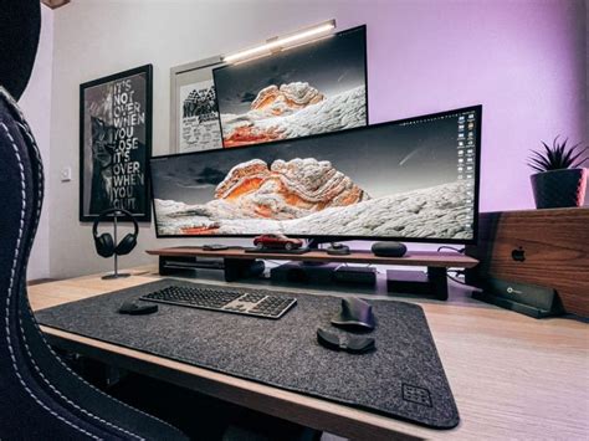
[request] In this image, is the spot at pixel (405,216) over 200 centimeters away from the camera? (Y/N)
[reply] N.
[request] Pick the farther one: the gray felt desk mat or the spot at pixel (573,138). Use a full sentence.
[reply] Of the pair the gray felt desk mat and the spot at pixel (573,138), the one farther out is the spot at pixel (573,138).
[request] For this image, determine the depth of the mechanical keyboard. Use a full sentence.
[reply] The range from the camera to the mechanical keyboard is 83.1 centimeters.
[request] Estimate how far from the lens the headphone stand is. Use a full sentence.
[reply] The camera is separated from the headphone stand by 122.4 centimeters.
